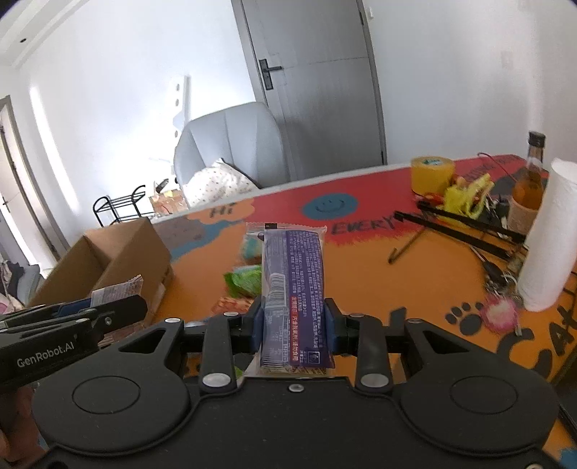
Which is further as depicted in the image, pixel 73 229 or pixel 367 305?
pixel 73 229

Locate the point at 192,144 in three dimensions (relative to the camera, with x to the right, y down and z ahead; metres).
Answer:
(-0.430, -0.388, 1.008)

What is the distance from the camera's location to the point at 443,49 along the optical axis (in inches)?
28.36

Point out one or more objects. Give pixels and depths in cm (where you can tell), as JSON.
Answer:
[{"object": "long purple snack bar", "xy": [298, 285], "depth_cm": 13.9}, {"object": "yellow tape roll", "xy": [433, 173], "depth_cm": 38.0}, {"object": "paper towel roll", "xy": [550, 235]}, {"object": "brown bottle", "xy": [528, 180]}]

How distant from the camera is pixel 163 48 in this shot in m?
1.408

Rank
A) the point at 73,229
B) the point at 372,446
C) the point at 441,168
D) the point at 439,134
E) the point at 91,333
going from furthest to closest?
the point at 73,229 → the point at 439,134 → the point at 441,168 → the point at 91,333 → the point at 372,446

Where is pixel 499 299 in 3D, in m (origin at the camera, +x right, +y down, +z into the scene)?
(0.203, 0.061, 0.209)

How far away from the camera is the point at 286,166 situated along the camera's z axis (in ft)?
3.223

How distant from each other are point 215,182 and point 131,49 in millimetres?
1589

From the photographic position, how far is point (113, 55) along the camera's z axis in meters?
1.359

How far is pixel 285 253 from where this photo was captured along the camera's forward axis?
157 millimetres

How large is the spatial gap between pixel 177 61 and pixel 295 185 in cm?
170.8

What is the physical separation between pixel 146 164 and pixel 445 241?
2.198m

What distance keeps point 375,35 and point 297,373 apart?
6.250ft

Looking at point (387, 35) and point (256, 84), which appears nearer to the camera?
point (387, 35)

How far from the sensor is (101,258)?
1.186 ft

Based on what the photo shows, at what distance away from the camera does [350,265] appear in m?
0.317

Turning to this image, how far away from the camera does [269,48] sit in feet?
4.887
